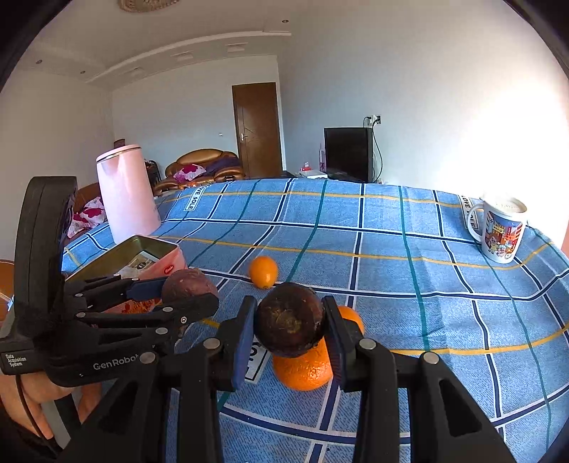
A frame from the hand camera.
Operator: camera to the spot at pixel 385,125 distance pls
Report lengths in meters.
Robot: 1.350 meters.
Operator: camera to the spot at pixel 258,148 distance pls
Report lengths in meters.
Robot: 4.158 meters.
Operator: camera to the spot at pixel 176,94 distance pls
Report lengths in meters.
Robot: 3.099 meters.
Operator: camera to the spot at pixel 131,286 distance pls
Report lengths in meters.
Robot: 0.150 meters.
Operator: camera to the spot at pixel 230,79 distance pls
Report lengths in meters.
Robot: 3.289 meters.
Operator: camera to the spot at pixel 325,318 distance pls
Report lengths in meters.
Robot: 0.102 meters.
